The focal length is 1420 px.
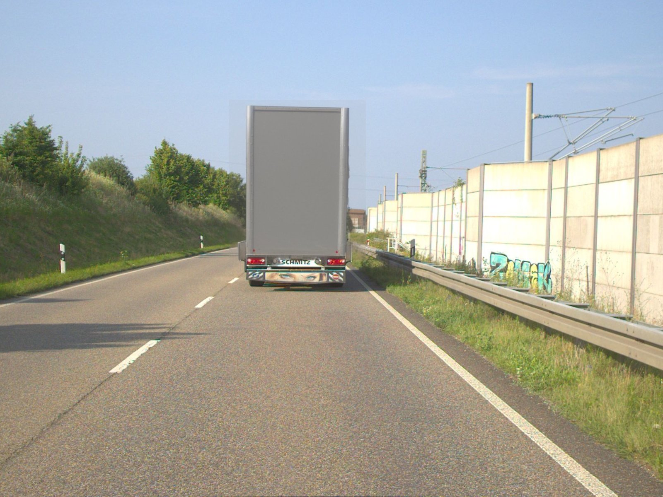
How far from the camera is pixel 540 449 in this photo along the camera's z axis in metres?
9.96

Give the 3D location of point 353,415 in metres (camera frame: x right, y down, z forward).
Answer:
(0.18, 1.36, 11.67)

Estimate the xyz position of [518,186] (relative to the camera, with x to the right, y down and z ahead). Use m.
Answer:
(7.13, -2.34, 54.24)

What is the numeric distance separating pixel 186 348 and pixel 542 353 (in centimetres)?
443

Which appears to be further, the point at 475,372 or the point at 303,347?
the point at 303,347

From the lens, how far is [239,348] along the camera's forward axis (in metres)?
17.8

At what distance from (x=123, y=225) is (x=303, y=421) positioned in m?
69.3

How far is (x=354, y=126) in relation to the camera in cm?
3241

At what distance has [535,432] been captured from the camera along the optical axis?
1077cm

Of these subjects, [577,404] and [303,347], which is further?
[303,347]

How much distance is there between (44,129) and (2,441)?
203ft

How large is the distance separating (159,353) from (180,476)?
8.19 metres

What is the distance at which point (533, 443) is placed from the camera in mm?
10098

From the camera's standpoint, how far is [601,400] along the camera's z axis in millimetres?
11876

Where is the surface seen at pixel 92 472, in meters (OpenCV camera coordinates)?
(-1.49, 1.39, 8.85)

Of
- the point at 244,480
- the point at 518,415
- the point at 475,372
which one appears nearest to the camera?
the point at 244,480

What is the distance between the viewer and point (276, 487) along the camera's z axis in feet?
27.6

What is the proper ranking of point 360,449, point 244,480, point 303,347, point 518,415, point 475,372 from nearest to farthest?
point 244,480 < point 360,449 < point 518,415 < point 475,372 < point 303,347

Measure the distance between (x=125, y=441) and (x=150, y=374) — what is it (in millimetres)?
4436

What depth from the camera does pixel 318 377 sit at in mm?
14446

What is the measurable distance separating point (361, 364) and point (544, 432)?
5.26 m

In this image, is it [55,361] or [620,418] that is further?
[55,361]

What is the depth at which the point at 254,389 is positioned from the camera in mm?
13257
